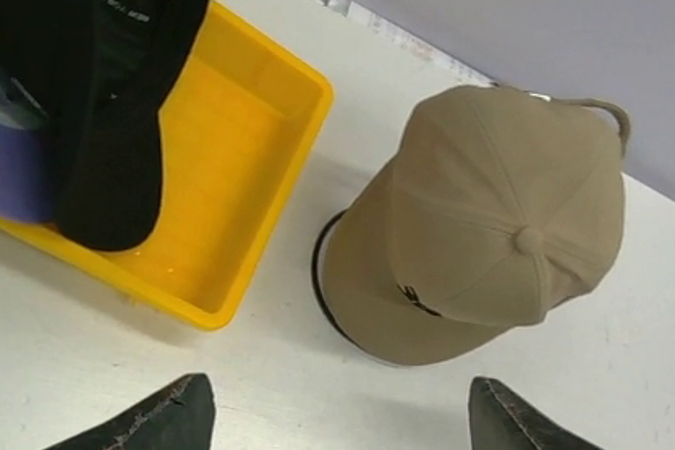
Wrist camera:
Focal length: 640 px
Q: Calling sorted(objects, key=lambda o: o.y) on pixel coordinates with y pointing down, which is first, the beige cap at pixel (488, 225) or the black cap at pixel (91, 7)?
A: the black cap
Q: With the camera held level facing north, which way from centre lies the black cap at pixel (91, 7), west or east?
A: west
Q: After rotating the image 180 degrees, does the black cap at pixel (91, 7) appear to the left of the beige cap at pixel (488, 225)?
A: no
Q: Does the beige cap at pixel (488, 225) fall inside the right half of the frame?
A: yes
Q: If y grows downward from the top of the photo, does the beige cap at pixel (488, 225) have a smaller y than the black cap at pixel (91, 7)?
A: no
